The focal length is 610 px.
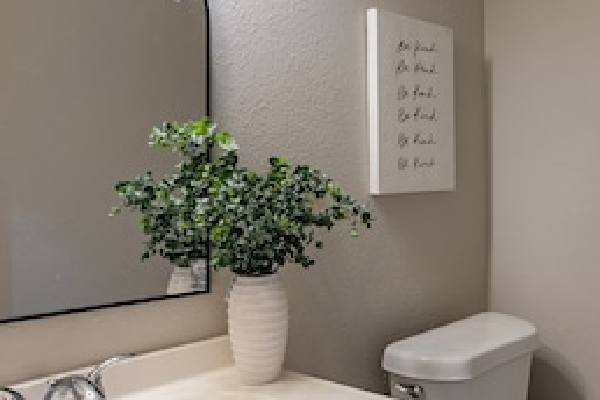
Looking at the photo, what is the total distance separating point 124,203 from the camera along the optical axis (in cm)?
124

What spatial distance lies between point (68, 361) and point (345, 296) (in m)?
0.63

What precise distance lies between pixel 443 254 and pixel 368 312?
34 cm

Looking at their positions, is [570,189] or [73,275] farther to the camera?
[570,189]

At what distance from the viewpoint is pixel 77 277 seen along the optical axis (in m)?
1.20

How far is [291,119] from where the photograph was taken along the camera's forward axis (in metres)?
1.46

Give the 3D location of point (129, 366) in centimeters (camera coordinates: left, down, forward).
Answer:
(29, 30, 122)

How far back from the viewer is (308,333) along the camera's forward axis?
149 cm

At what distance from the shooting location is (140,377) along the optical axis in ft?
4.04

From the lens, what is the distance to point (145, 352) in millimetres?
1263

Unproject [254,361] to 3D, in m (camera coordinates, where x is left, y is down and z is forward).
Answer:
(0.07, 0.31, 1.23)

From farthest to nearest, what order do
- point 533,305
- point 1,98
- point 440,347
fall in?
point 533,305, point 440,347, point 1,98

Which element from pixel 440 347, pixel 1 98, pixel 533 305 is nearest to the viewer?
pixel 1 98

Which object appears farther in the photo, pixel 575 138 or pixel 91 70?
pixel 575 138

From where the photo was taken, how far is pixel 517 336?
152 centimetres

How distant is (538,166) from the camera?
177 cm

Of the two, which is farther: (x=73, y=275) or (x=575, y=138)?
(x=575, y=138)

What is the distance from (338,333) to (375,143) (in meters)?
0.50

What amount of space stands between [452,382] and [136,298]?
2.38 ft

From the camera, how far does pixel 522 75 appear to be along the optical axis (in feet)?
5.91

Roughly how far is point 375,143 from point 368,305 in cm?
43

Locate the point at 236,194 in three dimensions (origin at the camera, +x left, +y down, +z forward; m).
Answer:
(0.10, -0.01, 1.16)

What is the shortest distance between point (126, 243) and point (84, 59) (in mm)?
345
